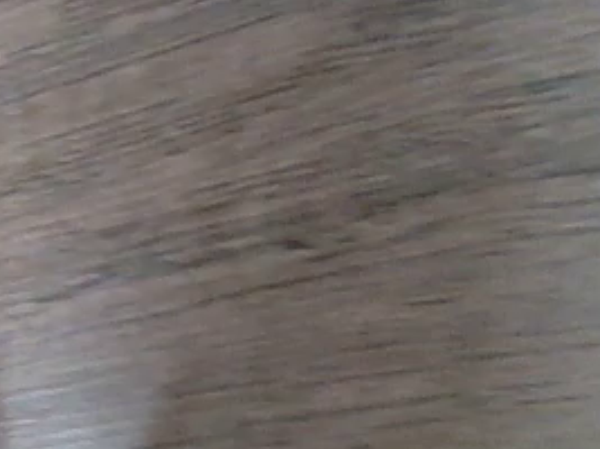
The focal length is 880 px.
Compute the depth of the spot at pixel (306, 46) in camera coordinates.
Estimated at 8.2 centimetres.
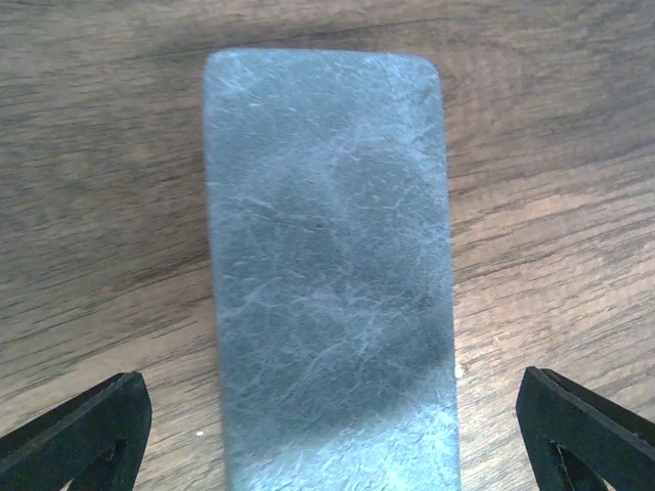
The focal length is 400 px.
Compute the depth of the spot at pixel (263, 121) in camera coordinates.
Estimated at 10.0 centimetres.
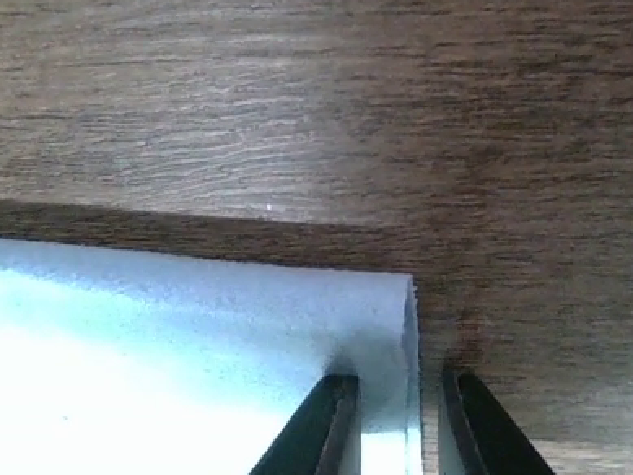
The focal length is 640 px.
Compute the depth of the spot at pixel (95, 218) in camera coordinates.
Estimated at 9.5 centimetres.
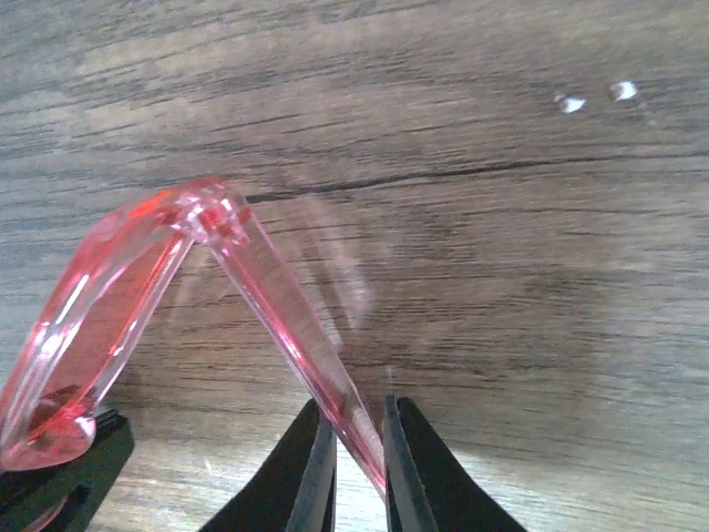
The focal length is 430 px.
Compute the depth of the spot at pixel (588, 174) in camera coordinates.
Estimated at 7.5 centimetres.
